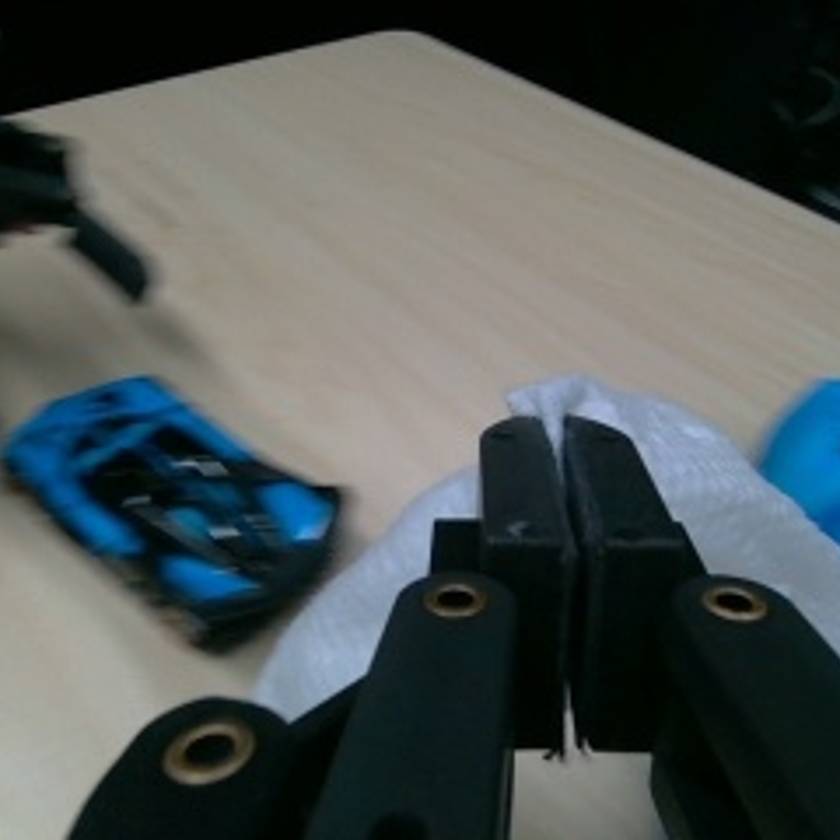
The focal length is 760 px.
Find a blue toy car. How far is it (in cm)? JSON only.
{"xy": [201, 523], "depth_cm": 26.4}
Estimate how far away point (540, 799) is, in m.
0.226
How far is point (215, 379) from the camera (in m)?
0.349
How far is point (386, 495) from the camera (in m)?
0.307
